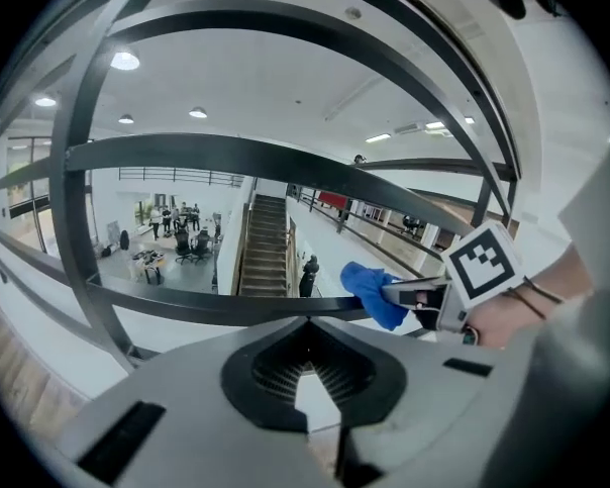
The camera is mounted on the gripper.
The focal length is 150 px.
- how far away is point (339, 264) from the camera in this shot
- 1.70 m
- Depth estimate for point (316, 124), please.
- 4.95 m
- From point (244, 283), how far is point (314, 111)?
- 6.30 m
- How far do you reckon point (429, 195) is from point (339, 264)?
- 1.12 m
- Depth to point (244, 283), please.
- 3.73 m
